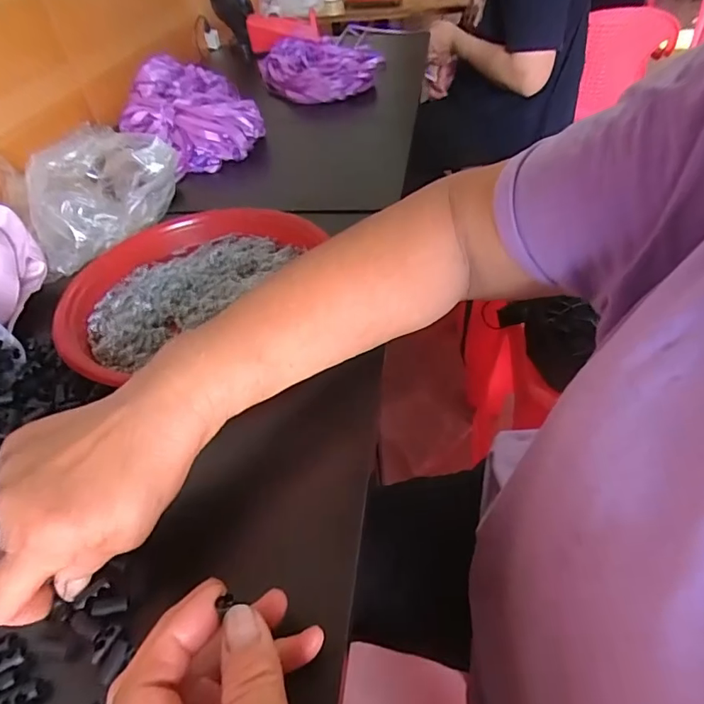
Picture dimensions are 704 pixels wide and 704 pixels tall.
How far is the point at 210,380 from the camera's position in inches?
10.62

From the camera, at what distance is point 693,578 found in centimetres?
18.6

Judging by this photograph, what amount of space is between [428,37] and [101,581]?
1150 millimetres

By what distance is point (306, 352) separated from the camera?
11.82 inches

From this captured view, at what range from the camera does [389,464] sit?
1.172 meters

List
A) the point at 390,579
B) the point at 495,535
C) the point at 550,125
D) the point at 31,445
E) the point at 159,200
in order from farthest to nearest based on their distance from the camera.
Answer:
the point at 550,125 > the point at 159,200 > the point at 390,579 > the point at 495,535 > the point at 31,445

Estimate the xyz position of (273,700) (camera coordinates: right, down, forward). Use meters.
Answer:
(-0.028, 0.125, 0.182)

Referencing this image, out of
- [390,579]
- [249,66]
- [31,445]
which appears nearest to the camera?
[31,445]

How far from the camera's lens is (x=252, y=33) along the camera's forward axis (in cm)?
104.7

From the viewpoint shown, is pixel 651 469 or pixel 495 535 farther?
pixel 495 535

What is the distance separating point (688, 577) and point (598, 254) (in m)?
0.156

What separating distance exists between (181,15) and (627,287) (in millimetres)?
1124

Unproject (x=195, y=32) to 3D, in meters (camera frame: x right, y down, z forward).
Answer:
(-0.336, -0.686, 1.057)

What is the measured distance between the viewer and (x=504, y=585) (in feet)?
1.137

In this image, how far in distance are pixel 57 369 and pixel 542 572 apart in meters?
0.381

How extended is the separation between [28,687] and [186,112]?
2.127 ft

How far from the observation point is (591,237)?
252 millimetres

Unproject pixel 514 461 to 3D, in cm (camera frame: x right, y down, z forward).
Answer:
(15.4, 10.3, 46.5)

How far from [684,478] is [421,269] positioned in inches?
7.07

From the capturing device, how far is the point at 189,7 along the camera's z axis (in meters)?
0.998

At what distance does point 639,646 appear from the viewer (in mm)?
200

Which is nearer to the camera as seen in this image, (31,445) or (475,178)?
(31,445)

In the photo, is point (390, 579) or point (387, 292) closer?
point (387, 292)
